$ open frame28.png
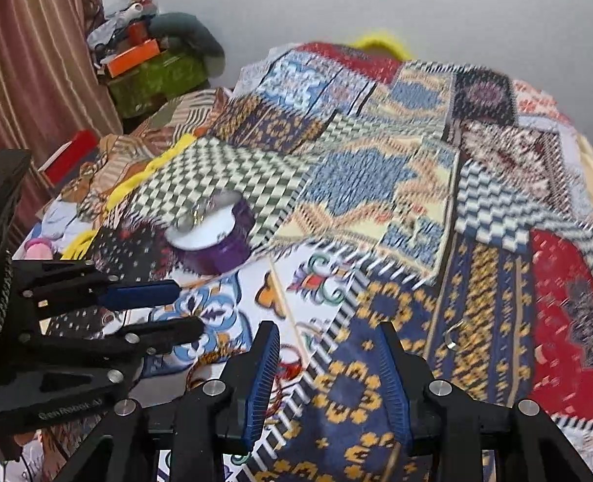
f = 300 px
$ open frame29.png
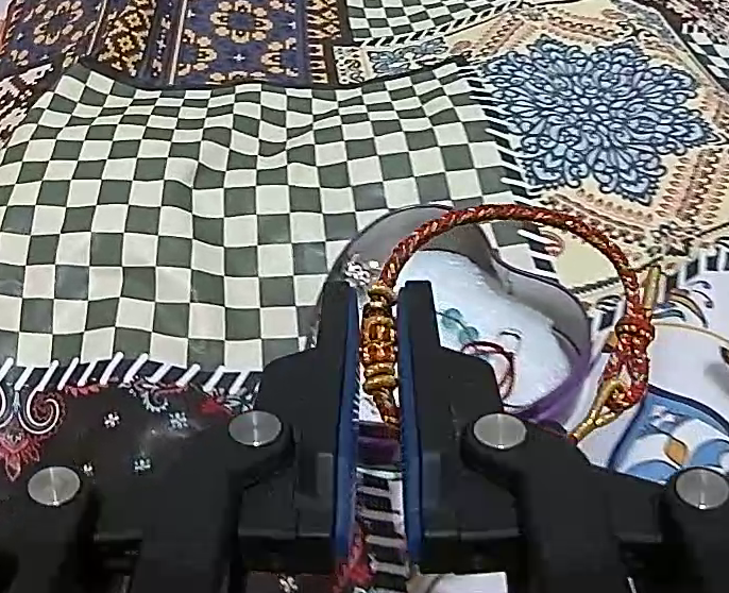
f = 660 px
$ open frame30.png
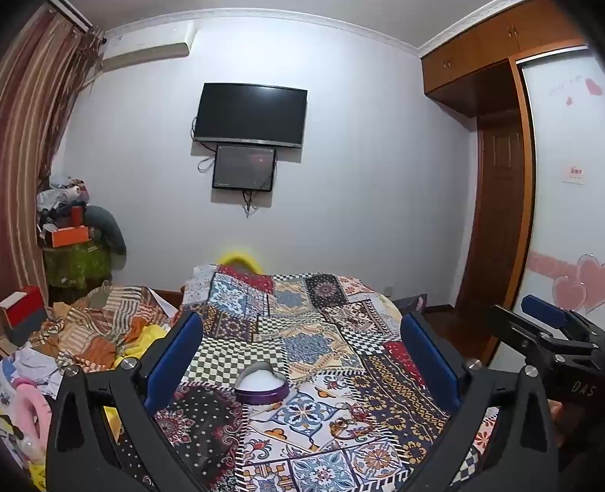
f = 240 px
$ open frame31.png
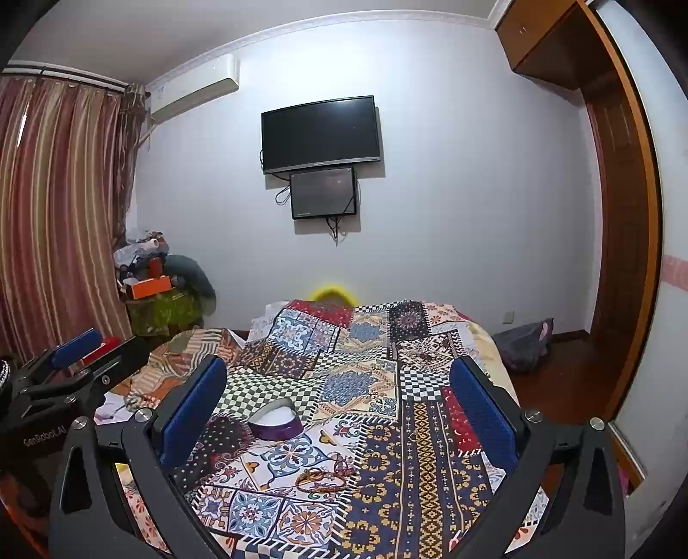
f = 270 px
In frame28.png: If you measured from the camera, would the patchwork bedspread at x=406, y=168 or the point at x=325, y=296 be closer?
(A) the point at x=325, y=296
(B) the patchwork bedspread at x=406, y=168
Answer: A
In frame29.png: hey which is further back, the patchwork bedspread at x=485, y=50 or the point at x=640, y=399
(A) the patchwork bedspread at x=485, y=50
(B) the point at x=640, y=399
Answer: A
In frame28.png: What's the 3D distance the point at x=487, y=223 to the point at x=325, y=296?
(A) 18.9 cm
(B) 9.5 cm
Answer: A
